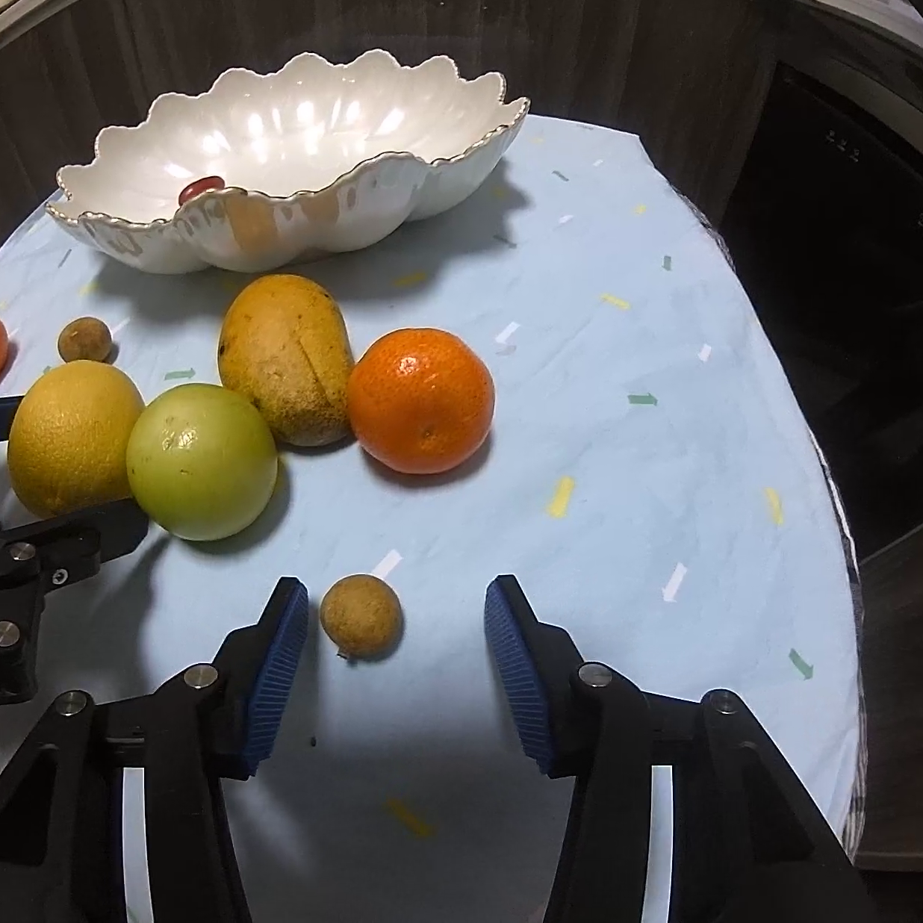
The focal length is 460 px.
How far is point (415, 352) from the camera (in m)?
0.127
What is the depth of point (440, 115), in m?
0.248
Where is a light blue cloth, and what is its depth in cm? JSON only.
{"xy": [651, 513], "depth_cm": 14.1}
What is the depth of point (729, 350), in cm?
17.3
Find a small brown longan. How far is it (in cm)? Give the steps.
Location: (361, 617)
Edge pixels: (330, 640), (397, 595)
Apparent span = √((397 − 330)² + (640 − 595)²) = 81 px
True span ≈ 2.1 cm
Distance = focal length × true span / apparent span = 460 × 2.1 / 81 = 11.9 cm
